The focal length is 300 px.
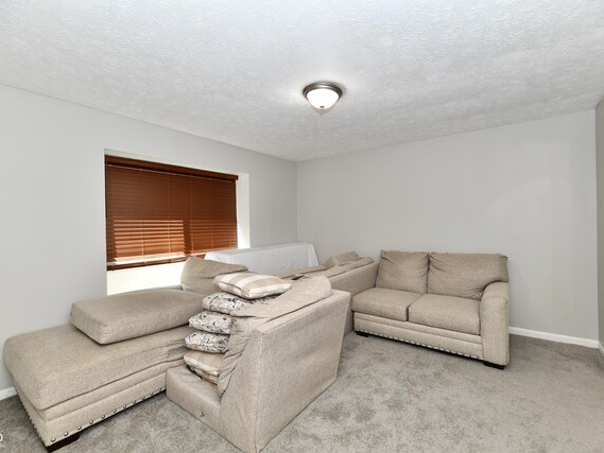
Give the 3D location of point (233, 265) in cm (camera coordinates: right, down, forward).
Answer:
(-75, 43, 330)

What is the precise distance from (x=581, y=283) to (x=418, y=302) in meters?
1.65

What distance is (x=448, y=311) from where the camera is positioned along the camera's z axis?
283 cm

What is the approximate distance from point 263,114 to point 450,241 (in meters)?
2.71

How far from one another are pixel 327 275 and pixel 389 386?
132cm

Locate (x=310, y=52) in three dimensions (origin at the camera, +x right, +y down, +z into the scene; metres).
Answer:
(0.06, -1.09, 1.87)

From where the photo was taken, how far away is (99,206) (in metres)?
2.83

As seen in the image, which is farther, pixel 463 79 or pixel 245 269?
pixel 245 269

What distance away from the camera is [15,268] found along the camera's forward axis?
2.38 meters

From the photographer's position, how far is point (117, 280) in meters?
3.26

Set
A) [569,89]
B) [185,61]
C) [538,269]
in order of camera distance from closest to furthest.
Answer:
[185,61]
[569,89]
[538,269]

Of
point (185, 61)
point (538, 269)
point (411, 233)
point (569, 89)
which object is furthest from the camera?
point (411, 233)

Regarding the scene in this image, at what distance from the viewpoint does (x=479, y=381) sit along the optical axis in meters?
2.38

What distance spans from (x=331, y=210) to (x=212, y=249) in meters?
1.93

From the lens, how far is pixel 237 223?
4.53 metres

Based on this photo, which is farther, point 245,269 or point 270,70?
point 245,269

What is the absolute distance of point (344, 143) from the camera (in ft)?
13.3

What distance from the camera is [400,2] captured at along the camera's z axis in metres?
1.44

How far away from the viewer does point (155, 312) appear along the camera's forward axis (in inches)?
91.7

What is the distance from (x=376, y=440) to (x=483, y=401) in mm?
927

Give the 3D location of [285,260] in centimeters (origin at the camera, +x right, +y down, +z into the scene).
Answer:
(-24, 50, 445)

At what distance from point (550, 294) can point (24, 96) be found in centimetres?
518

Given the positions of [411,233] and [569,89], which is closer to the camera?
[569,89]
